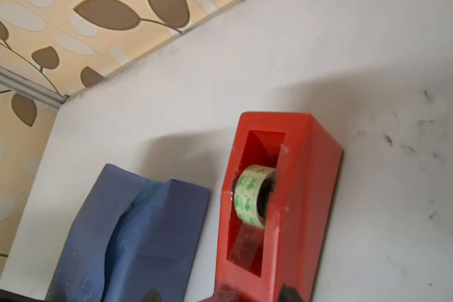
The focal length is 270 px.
(1) Is the strip of image to the left of the blue paper @ x=130, y=245 narrower than the strip to its right?
(1) yes
(2) no
Solution: (1)
(2) If an object at the centre and the blue paper @ x=130, y=245 were listed from right to left, would the blue paper @ x=130, y=245 be listed before or after the centre object?
(1) after
(2) before
Solution: (1)
